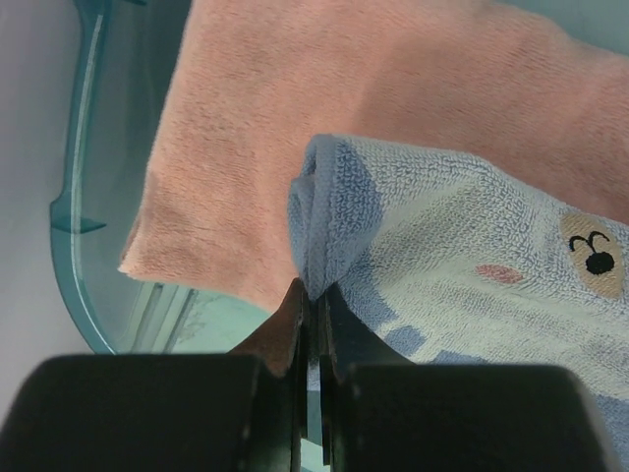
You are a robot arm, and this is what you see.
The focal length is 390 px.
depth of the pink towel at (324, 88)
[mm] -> Roughly 171 mm
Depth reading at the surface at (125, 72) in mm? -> Roughly 156 mm
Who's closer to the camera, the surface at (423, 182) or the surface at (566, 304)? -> The surface at (423, 182)
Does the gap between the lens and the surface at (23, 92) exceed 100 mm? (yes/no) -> Yes
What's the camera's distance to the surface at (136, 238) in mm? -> Roughly 185 mm
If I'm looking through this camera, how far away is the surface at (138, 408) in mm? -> Roughly 33 mm
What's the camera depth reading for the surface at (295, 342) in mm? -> Roughly 86 mm
